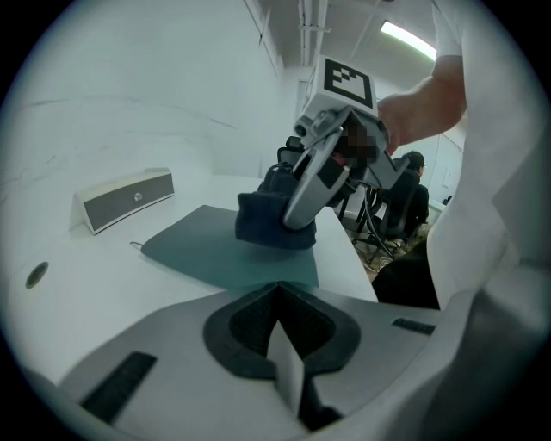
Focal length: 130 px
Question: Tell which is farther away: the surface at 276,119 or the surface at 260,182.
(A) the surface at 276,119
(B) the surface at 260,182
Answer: A

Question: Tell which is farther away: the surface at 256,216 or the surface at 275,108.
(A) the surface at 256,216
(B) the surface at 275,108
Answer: B

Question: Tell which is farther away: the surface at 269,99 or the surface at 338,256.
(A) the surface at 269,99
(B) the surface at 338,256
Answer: A

